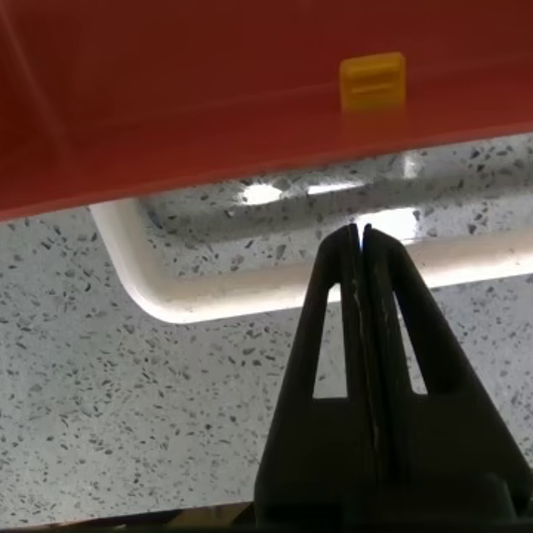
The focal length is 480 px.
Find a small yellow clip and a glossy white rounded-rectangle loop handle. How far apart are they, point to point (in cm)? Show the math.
Small yellow clip: pixel (372, 82), depth ~ 10.9 cm
Glossy white rounded-rectangle loop handle: pixel (453, 262), depth ~ 13.8 cm
Offset in the image plane ~ 4.9 cm
Depth offset = 13.8 - 10.9 = 2.9 cm
Distance = sqrt(offset in the image plane**2 + depth offset**2) = sqrt(4.9**2 + 2.9**2) = 5.7 cm
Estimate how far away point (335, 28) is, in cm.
13.9
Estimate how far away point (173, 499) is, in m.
0.24
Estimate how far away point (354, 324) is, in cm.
9.6
